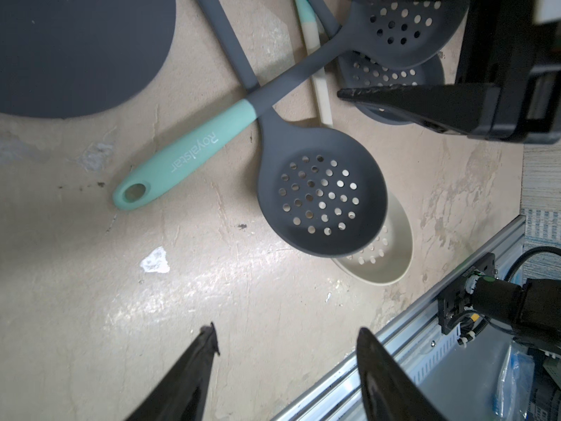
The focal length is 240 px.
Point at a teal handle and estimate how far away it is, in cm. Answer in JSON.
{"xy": [170, 165], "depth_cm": 14.3}
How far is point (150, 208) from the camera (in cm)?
15.2
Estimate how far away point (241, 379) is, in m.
0.201
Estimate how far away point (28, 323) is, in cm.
12.7
